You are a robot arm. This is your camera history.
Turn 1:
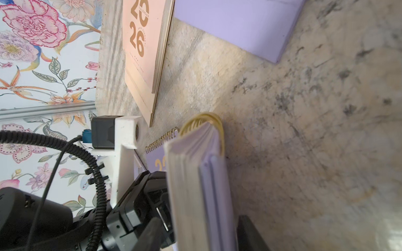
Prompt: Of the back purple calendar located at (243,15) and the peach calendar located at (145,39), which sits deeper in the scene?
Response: The farther one is the peach calendar.

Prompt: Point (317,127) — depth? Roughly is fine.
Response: About 121 mm from the camera.

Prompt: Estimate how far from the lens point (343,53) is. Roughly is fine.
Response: Somewhere near 105 mm.

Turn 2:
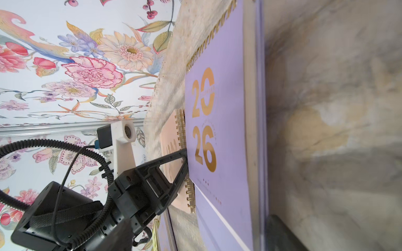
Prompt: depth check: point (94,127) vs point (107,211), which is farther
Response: point (94,127)

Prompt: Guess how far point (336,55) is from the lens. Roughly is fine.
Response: Around 84 mm.

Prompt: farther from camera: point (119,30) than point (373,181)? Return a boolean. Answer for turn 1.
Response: true

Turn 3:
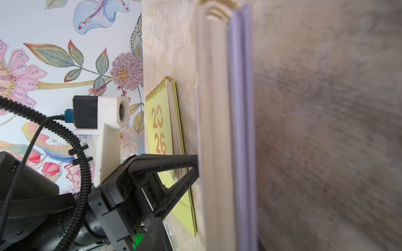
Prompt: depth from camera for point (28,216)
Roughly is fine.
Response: Looks like 146 mm.

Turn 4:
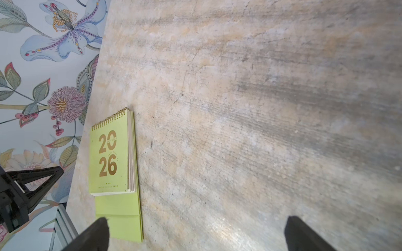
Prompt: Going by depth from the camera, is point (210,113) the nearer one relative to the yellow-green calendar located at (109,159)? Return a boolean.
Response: true

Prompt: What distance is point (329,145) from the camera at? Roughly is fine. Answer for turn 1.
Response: The depth is 117 mm.

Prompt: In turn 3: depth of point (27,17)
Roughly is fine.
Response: That's 333 mm.

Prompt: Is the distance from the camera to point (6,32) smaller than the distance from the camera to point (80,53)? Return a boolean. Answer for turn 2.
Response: true

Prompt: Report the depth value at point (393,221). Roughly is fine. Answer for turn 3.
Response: That's 73 mm.

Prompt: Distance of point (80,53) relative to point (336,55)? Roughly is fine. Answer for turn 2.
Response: Roughly 443 mm.

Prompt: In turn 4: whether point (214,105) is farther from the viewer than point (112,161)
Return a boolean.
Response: false

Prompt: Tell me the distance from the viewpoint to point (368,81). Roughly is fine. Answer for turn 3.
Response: That's 75 mm.

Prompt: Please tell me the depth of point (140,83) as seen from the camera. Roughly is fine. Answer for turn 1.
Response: It's about 341 mm away.

